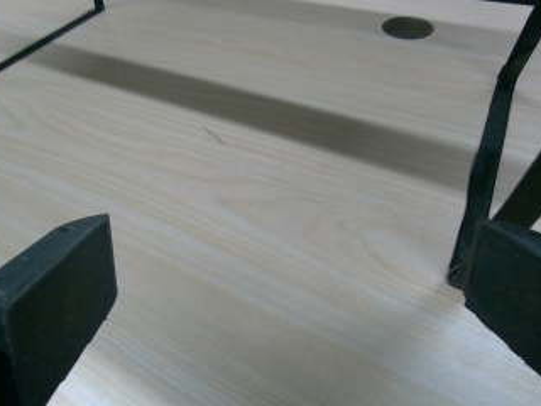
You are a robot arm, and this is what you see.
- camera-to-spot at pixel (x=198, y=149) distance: 26 cm
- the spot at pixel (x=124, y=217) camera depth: 22 cm
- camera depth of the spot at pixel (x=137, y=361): 17 cm
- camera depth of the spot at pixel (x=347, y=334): 17 cm
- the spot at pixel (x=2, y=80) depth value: 34 cm
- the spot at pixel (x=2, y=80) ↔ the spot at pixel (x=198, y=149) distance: 23 cm
